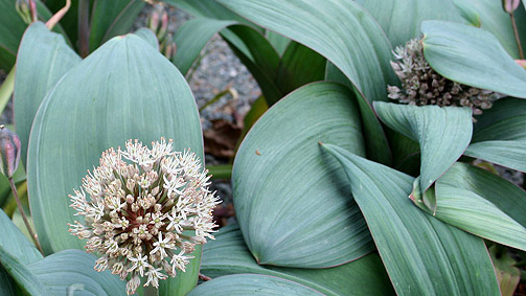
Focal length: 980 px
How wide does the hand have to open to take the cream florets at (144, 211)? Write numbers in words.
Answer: Seven centimetres.
